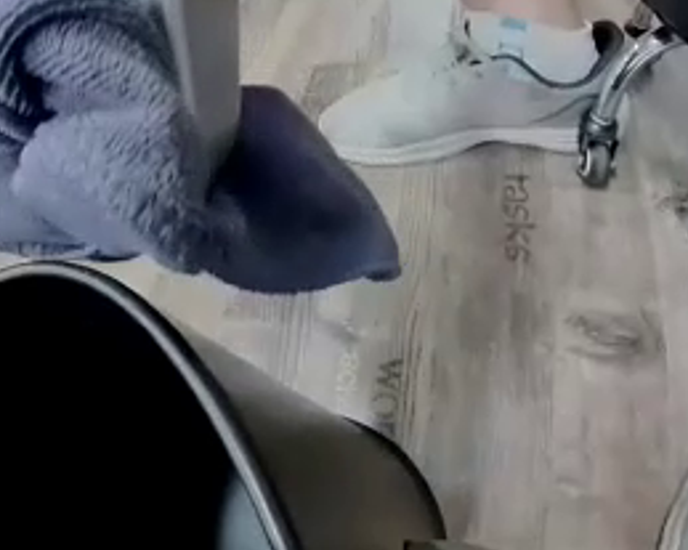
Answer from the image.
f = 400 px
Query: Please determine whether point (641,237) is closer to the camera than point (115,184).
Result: no
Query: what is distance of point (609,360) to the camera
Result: about 0.272 m
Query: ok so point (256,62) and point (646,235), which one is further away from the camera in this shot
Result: point (256,62)
